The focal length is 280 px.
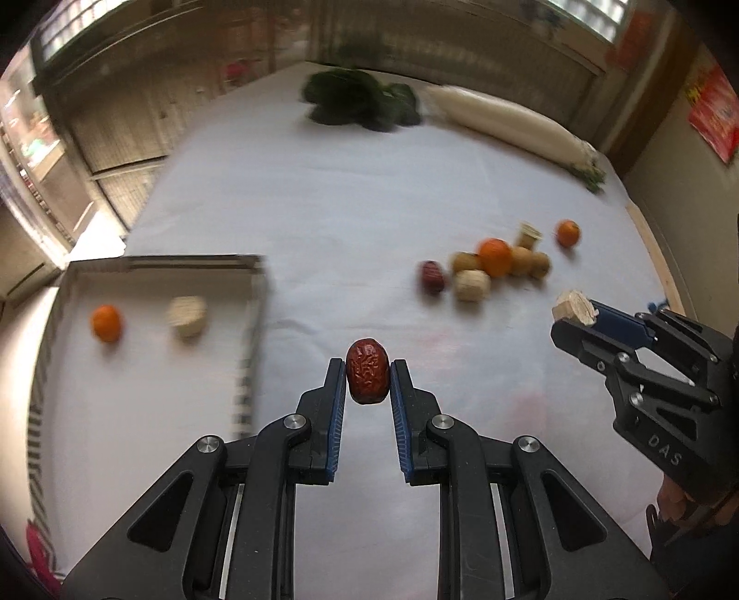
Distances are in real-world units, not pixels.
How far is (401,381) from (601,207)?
1.580ft

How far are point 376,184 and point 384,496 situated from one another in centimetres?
27.4

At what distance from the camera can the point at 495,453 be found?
0.069 m

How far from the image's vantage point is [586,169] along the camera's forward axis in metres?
0.337

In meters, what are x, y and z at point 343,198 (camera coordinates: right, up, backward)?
(-0.021, 0.099, -0.260)

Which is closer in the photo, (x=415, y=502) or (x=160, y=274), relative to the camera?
(x=415, y=502)

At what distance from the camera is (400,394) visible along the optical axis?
0.316ft

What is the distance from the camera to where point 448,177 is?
0.965ft

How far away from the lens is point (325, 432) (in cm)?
7.8

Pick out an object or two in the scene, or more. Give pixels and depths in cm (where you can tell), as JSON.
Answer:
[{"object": "small orange mandarin", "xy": [106, 323]}, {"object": "wrinkled dark-red dried date", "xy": [367, 370], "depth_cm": 11.6}, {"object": "long white radish", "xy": [508, 125], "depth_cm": 32.8}, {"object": "white-clothed counter", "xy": [333, 194], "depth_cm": 26.2}]

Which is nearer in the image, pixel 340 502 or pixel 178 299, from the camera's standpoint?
pixel 340 502

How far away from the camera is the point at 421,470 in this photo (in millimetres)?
66

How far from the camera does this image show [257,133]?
0.308m

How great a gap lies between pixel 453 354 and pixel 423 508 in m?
0.113

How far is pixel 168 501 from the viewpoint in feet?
0.148

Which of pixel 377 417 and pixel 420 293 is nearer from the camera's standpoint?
pixel 377 417

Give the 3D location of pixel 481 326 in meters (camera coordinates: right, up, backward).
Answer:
(0.092, -0.020, -0.214)

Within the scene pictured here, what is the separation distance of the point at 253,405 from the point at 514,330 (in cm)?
20.7
